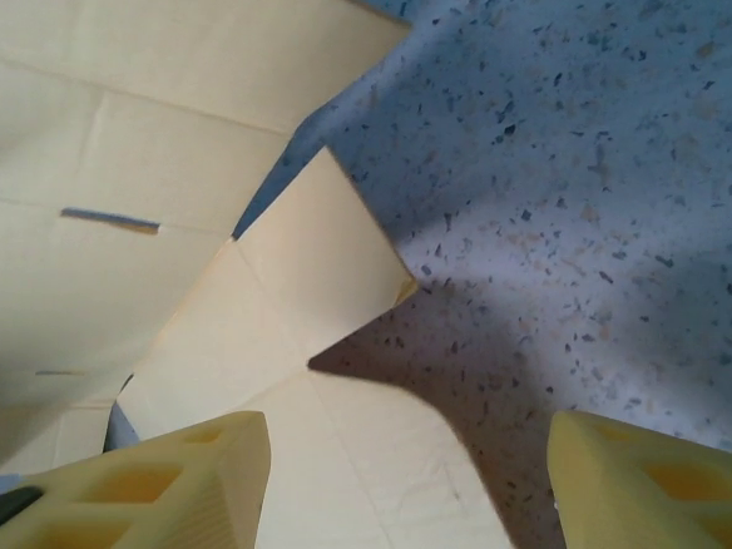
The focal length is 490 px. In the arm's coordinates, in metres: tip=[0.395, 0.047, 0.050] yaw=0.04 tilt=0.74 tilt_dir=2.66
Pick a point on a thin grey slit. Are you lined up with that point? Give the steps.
Thin grey slit: pixel (110, 219)
Spot straight below the gripper: (505, 375)
Offset right in the picture ≈ -0.071 m
Offset up in the picture ≈ 0.041 m
Picture right, in the arm's axes = (cos(yaw), sin(yaw)) = (cos(0.04), sin(0.04)) = (0.999, 0.040)
Picture up, in the arm's axes = (-sin(yaw), cos(yaw)) = (-0.040, 0.999)
Move = offset right × picture right + offset up × picture up = -0.071 × (0.999, 0.040) + 0.041 × (-0.040, 0.999) = (-0.073, 0.038) m
Goal = tip + move = (0.395, 0.047) + (-0.073, 0.038) = (0.322, 0.085) m
Distance to move = √((-0.073)² + 0.038²) = 0.082 m
Lined up (within 0.02 m)? 0.082 ≥ 0.02, so no
